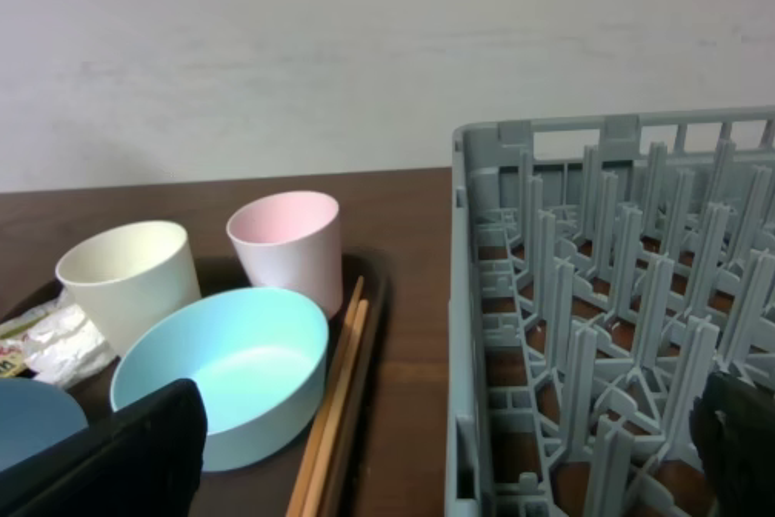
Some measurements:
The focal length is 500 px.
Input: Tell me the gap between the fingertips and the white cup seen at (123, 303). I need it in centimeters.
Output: 28 cm
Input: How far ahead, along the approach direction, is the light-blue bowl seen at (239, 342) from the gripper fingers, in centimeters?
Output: 20 cm
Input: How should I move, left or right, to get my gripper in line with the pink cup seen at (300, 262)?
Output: Left
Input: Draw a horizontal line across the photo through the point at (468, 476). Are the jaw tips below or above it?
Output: Above
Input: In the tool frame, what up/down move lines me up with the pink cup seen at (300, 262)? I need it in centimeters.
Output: Down: 8 cm
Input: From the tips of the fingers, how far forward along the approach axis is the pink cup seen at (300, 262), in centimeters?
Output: 22 cm
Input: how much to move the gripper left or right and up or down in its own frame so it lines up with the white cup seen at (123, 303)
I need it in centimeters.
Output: Left: 20 cm and down: 9 cm
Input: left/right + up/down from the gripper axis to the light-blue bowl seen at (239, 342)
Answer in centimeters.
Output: Left: 14 cm and down: 13 cm
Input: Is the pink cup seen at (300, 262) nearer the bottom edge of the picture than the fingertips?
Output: No
